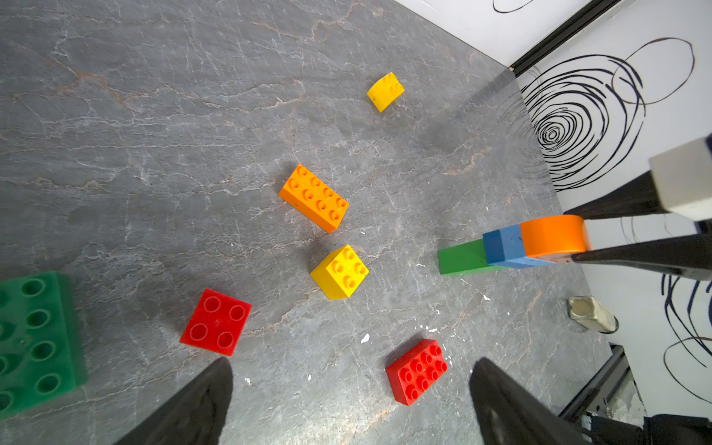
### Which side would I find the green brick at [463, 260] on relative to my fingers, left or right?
Right.

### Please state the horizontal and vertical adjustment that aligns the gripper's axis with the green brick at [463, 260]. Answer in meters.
Right by 0.134 meters, down by 0.083 meters.

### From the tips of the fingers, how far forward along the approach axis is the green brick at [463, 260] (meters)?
Approximately 0.188 meters.

